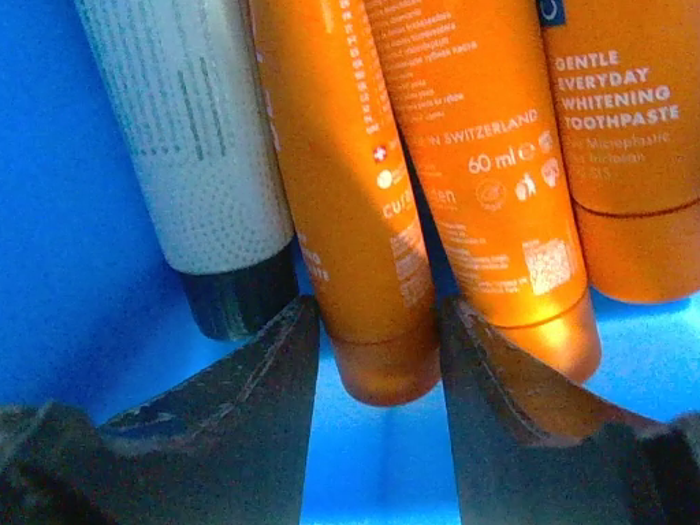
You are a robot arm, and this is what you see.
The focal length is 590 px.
the white tube at [178, 89] ↔ the surface at [316, 153] distance ... 3.0 centimetres
the surface at [252, 432] distance from viewpoint ... 7.6 centimetres
distance from the surface at [517, 486] to the surface at [52, 69] ... 11.1 centimetres
camera depth of the white tube at [178, 89] ... 11.7 centimetres
the surface at [52, 69] depth estimate ... 11.6 centimetres
distant one of the surface at [82, 276], the surface at [517, 486] ... The surface at [82, 276]
camera-to-surface at [464, 81] distance ... 10.6 centimetres
the surface at [316, 153] observed depth ... 11.7 centimetres
